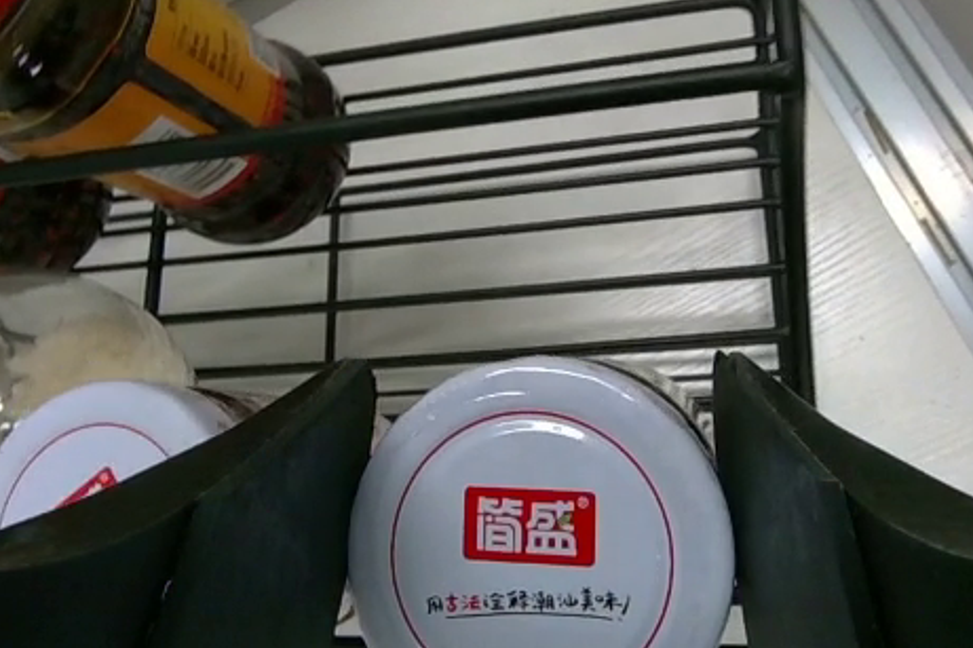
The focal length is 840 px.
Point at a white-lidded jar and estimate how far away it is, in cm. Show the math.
Location: (543, 543)
Edges: (351, 558), (733, 558)
Apparent span = 733 - 351 = 382 px
Real span ~ 5.4 cm
Distance = focal length * real span / apparent span = 840 * 5.4 / 382 = 11.9 cm
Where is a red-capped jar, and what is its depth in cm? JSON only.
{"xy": [51, 36], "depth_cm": 15.9}
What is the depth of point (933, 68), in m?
0.39
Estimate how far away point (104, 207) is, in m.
0.29
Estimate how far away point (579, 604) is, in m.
0.11
